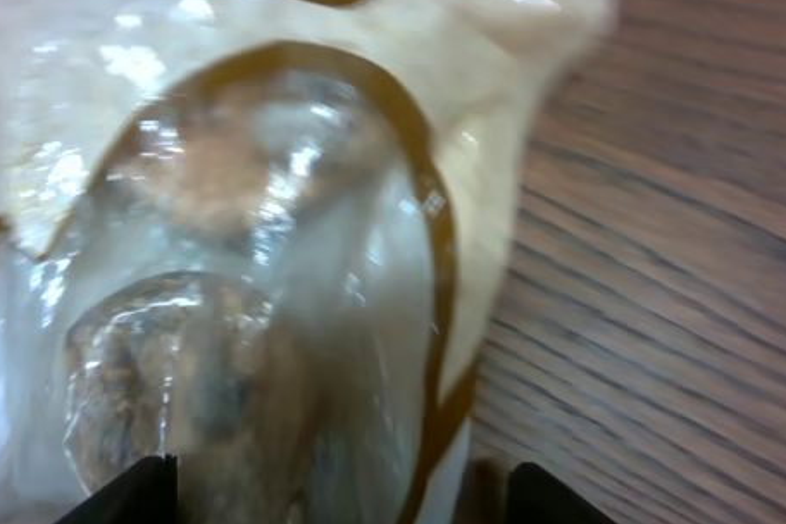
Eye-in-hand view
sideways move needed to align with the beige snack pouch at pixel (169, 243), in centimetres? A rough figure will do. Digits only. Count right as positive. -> -4
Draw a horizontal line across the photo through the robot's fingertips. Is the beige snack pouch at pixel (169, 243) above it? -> yes
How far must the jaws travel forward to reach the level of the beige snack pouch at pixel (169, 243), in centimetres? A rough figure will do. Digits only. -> 4
